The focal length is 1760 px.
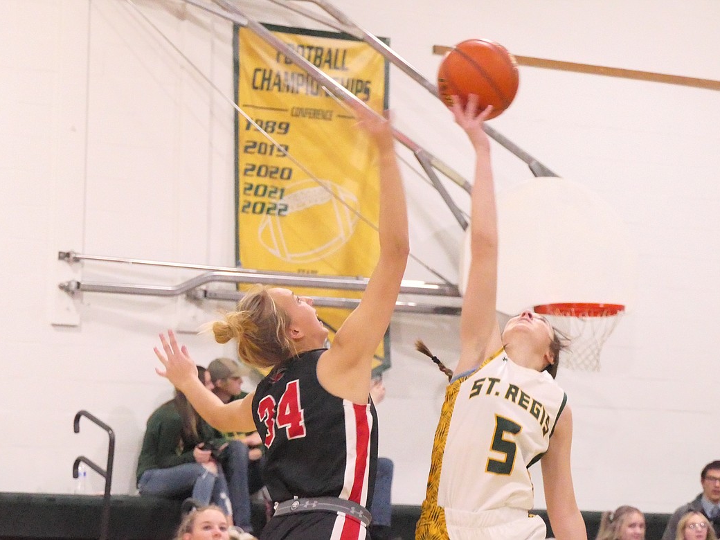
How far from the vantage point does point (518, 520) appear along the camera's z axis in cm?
537

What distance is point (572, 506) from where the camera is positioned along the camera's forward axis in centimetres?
585

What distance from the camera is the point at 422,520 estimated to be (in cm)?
568

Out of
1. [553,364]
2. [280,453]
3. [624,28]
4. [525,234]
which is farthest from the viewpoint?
[624,28]

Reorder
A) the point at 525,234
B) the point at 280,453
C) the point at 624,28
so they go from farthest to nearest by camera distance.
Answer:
the point at 624,28 > the point at 525,234 > the point at 280,453

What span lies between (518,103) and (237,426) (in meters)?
8.34

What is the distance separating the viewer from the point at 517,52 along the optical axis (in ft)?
45.6

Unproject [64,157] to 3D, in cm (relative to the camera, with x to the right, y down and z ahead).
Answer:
(-202, -77, 1202)

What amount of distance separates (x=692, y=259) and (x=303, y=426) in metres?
9.93

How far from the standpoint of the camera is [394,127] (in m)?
13.0

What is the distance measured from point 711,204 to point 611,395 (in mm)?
1897

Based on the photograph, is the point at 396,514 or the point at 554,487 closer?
the point at 554,487

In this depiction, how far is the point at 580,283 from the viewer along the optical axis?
11.1m

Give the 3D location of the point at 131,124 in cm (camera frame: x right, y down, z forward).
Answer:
(-160, -102, 1229)

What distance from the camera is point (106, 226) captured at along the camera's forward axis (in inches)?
478

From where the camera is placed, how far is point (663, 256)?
14.3m

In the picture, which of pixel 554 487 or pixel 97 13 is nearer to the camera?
pixel 554 487

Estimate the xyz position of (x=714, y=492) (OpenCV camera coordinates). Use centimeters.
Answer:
(253, 159, 1256)

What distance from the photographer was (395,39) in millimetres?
13327

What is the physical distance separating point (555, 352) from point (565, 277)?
196 inches

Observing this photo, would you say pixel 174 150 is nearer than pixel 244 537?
No

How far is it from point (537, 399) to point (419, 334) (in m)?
7.59

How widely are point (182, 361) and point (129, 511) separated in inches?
201
